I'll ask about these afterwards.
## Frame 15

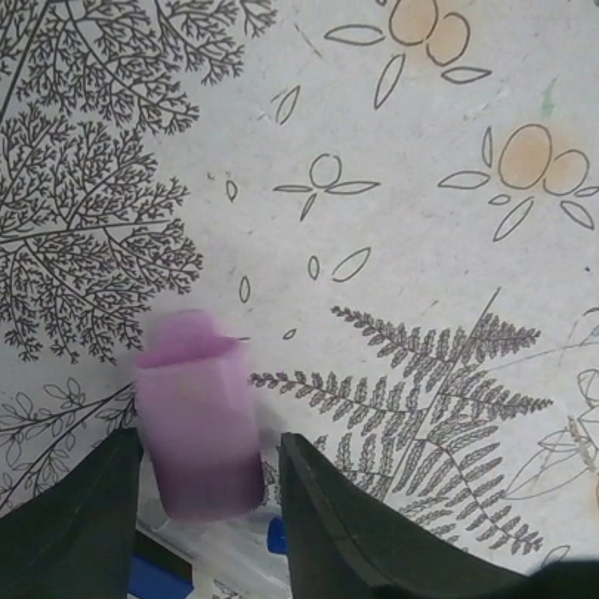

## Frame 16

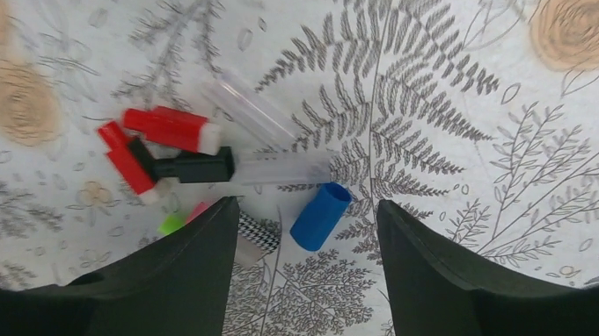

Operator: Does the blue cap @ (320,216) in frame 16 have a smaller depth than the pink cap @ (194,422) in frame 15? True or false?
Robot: False
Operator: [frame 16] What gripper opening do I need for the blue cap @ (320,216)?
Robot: 1.6 cm
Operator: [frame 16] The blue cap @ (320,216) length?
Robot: 3.3 cm
